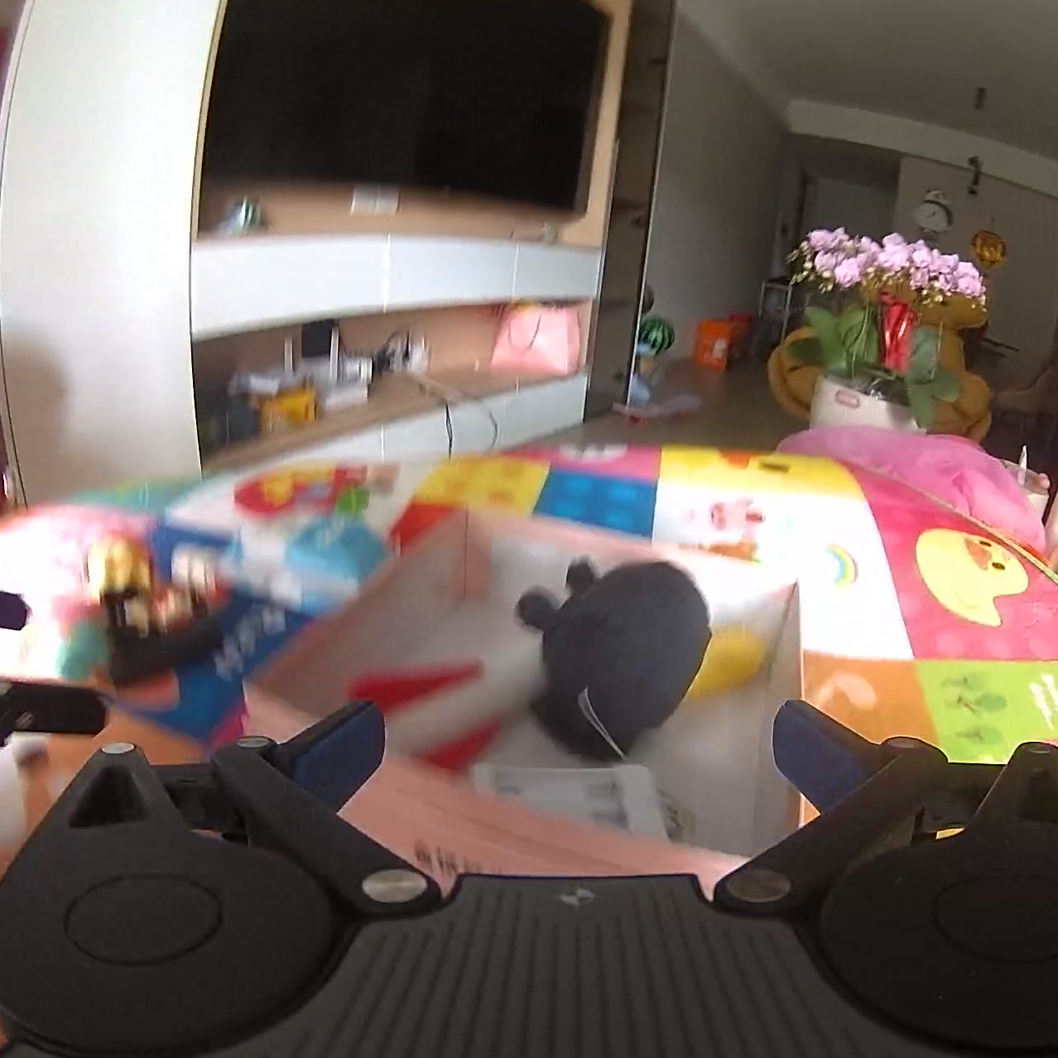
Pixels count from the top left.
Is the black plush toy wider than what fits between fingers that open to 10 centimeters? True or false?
false
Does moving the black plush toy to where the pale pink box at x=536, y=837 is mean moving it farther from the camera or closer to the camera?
closer
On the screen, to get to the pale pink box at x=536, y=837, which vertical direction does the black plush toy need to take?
down
